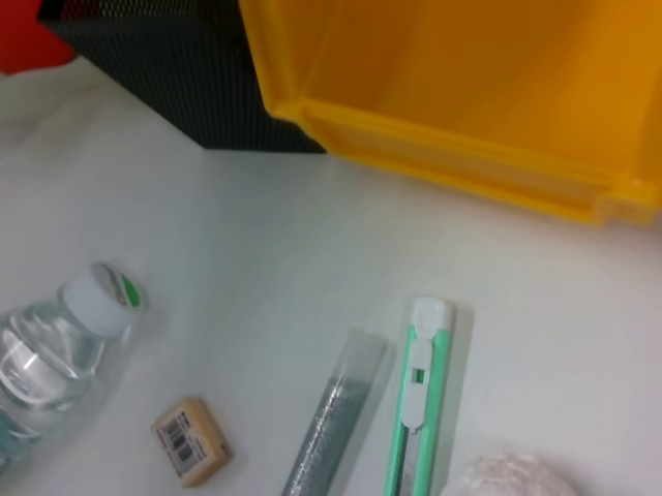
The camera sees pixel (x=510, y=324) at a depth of 23.8 cm.
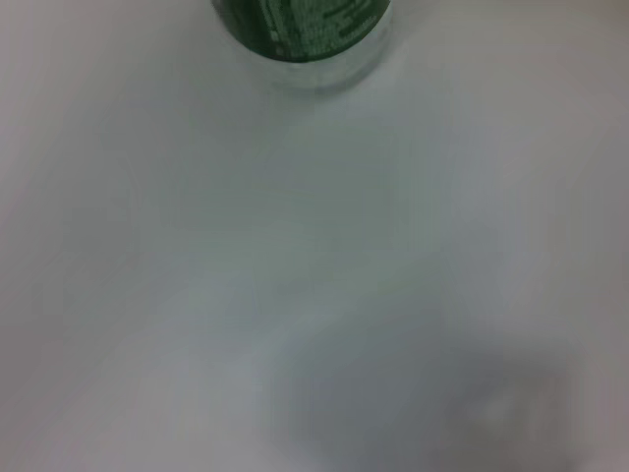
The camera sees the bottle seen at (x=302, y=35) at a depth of 16.4 cm.
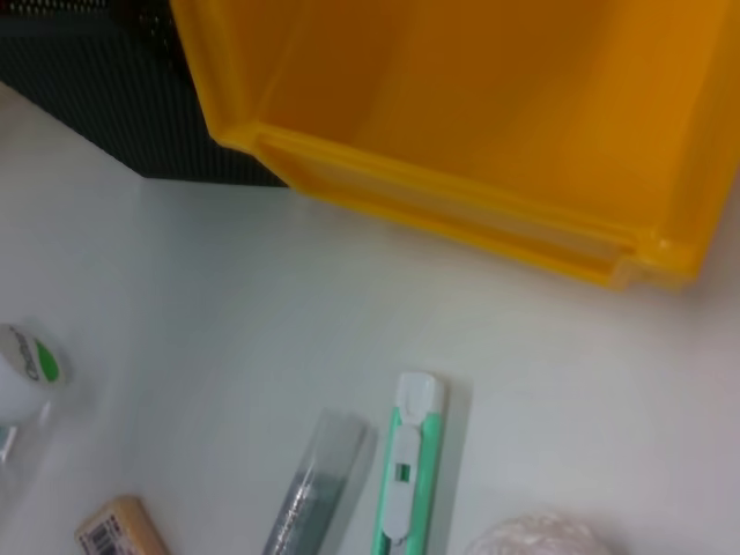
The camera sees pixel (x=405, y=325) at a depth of 23.7 cm.
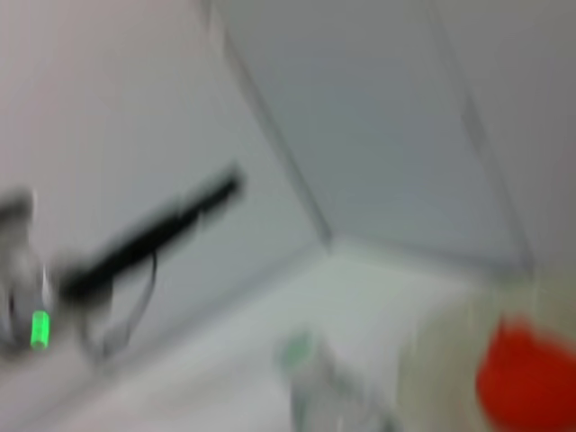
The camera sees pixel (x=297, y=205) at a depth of 93.7 cm.
